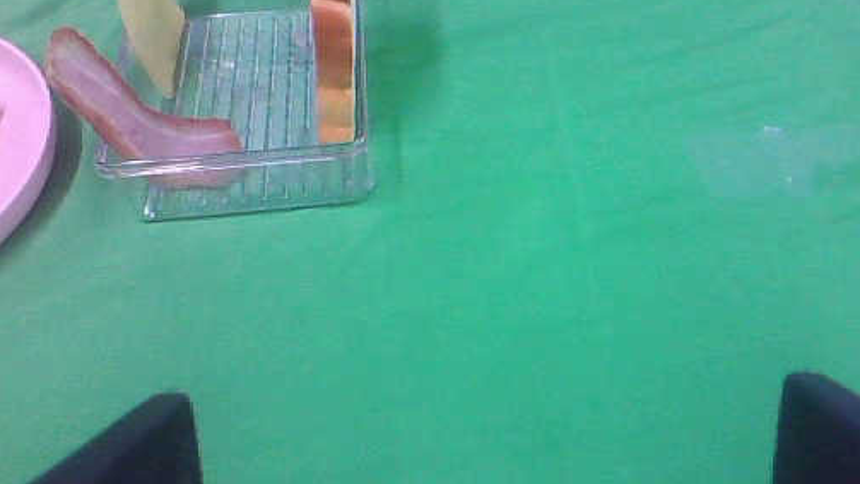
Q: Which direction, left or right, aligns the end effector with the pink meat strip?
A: left
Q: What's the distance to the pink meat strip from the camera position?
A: 418 millimetres
